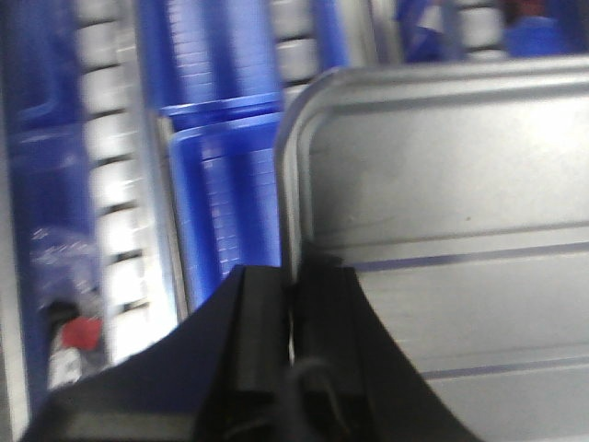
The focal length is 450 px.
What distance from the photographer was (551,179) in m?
0.130

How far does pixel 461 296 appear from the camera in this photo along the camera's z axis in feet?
0.458

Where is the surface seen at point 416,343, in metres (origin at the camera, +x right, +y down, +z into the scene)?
(0.042, 0.045, 0.142)

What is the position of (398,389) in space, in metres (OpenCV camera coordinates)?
(0.018, 0.029, 0.071)

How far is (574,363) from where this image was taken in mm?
150

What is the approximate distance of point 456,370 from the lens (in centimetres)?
14.6

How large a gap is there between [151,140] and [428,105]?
0.771 feet

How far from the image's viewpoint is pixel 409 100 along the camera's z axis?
11.3cm

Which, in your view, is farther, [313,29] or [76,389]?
[313,29]

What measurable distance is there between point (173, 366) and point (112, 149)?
0.275 metres

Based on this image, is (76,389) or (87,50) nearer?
(76,389)

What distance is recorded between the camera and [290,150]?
112 millimetres

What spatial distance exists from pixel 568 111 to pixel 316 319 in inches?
3.52

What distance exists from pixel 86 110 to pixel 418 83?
281 millimetres

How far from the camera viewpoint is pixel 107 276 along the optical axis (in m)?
0.305

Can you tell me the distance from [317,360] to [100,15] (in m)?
0.328

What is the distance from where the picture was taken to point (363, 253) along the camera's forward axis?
13.0 cm

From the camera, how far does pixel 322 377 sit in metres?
0.074

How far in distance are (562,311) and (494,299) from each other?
24mm

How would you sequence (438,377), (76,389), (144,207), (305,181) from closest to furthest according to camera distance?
(76,389)
(305,181)
(438,377)
(144,207)

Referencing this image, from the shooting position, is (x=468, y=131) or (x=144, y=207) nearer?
(x=468, y=131)

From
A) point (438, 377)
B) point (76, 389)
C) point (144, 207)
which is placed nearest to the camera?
point (76, 389)

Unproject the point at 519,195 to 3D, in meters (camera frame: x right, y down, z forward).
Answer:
(0.068, -0.002, 0.131)
